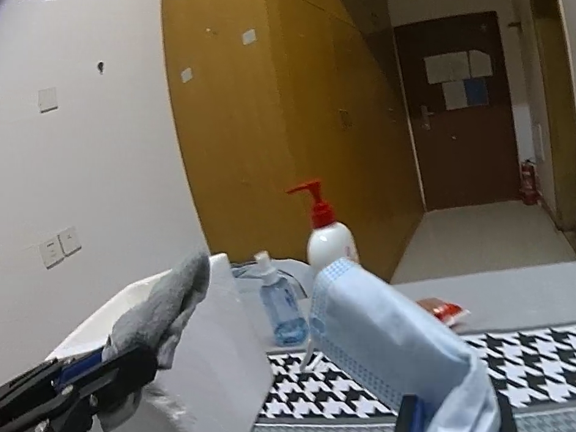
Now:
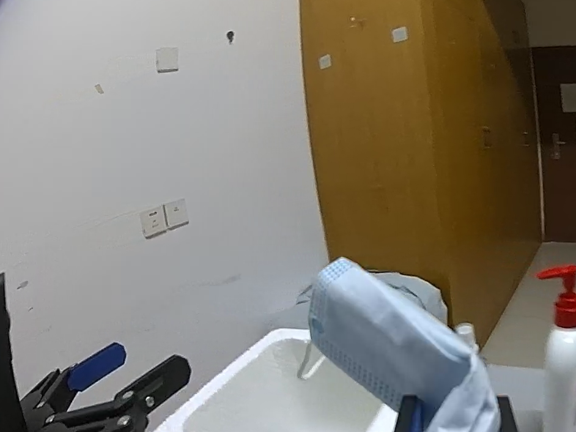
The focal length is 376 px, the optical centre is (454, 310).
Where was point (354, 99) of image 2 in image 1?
[214, 105]
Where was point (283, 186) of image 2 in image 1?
[160, 198]
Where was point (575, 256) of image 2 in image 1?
[457, 220]
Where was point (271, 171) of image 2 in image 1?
[148, 186]
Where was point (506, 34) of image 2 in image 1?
[363, 18]
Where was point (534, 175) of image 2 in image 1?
[406, 149]
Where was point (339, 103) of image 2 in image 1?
[201, 111]
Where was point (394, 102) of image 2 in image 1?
[249, 100]
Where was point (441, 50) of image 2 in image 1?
[289, 44]
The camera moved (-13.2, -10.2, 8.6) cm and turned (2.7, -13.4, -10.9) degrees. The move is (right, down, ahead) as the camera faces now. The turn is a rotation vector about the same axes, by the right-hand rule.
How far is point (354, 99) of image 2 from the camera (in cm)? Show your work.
Match in image 1: (214, 105)
Lens distortion: too large to triangulate
Depth by eye ≈ 129.5 cm
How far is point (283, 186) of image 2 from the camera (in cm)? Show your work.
Match in image 1: (160, 198)
Lens distortion: too large to triangulate
Depth by eye ≈ 134.1 cm
